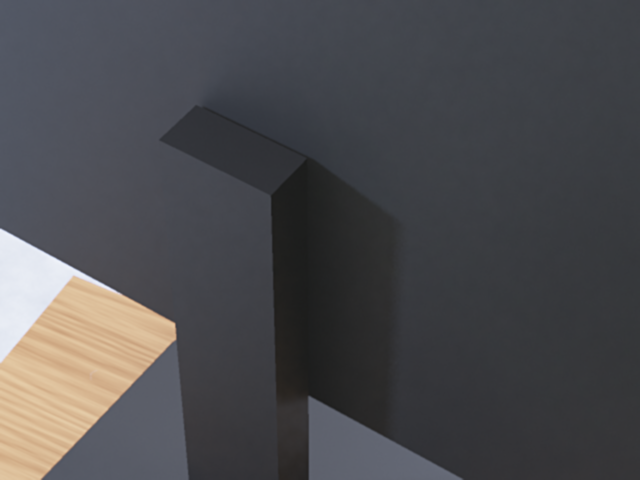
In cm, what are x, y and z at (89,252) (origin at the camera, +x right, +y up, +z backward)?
(-11.0, -0.6, -87.2)

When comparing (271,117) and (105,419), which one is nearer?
(271,117)

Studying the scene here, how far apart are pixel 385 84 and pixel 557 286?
10.0 cm

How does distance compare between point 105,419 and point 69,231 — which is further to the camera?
point 105,419

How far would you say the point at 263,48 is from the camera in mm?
698

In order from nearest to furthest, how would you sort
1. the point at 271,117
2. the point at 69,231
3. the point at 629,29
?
the point at 629,29 < the point at 271,117 < the point at 69,231

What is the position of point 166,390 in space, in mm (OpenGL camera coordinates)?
(-83, -81, -986)

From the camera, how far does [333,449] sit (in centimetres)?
95.9

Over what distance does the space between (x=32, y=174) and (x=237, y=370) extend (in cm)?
14.2

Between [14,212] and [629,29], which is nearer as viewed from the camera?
[629,29]

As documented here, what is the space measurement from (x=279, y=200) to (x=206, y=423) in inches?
6.83

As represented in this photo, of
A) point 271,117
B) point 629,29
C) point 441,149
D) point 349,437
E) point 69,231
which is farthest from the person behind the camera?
point 349,437

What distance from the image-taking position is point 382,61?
0.66m

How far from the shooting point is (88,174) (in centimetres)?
82.8

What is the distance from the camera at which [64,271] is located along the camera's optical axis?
7.263ft

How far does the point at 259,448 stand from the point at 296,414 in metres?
0.03

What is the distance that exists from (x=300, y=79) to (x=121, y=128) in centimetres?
12.2

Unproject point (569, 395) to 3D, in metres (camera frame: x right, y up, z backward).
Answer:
(0.099, -0.062, -0.722)

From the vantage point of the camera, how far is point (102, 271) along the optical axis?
87.6 cm

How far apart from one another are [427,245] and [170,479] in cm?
28.7

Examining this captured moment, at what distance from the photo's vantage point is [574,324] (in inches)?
27.27

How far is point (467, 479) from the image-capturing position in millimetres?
803

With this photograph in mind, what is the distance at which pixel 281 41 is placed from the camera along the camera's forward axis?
0.69 metres
